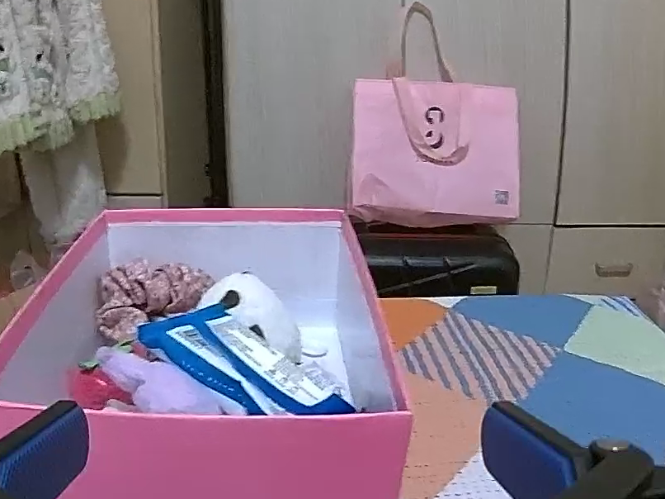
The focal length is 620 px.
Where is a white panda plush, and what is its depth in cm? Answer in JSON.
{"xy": [246, 295], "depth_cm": 44.0}
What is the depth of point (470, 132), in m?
1.08
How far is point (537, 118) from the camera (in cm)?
116.6
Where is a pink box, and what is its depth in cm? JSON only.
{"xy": [168, 493], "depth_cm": 25.5}
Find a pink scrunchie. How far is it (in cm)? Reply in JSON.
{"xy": [140, 292], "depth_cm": 46.7}
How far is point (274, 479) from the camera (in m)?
0.25
